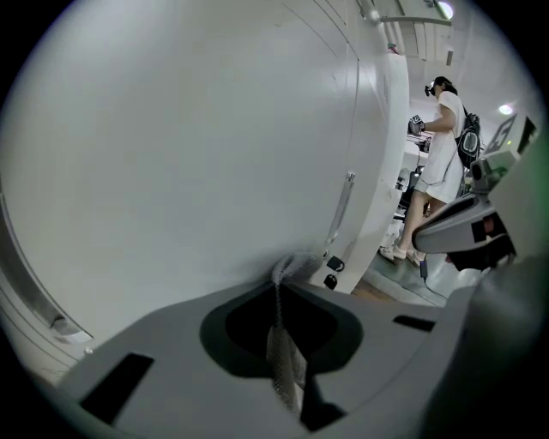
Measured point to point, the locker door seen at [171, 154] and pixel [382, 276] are 100 centimeters apart.
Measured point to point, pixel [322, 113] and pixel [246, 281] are 14 centimeters apart.
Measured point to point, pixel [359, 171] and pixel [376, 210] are 27 centimeters apart.
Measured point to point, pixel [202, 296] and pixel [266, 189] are 8 centimeters apart.
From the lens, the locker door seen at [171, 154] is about 4 centimeters away.
